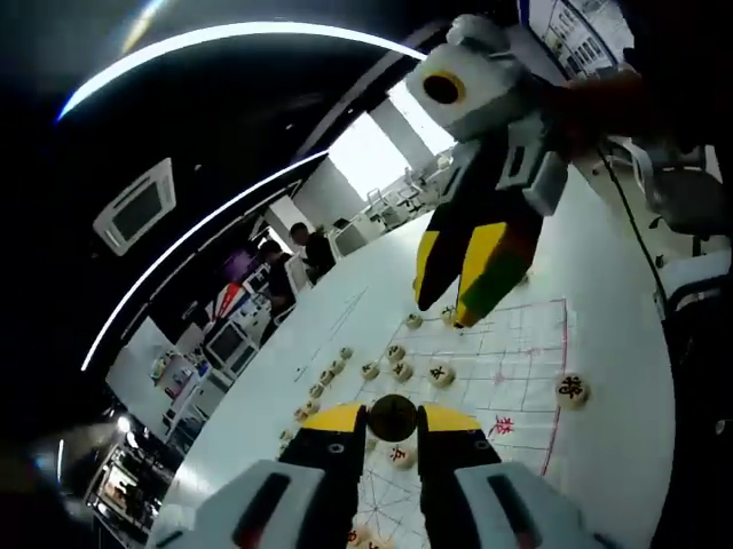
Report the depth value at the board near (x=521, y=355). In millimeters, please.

193

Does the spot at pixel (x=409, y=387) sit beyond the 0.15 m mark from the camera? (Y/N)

Y.

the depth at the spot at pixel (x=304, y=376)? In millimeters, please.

459

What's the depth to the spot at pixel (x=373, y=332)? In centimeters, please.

41.6

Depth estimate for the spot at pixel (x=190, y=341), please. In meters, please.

4.172

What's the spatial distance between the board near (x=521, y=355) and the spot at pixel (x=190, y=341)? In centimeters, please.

618.0

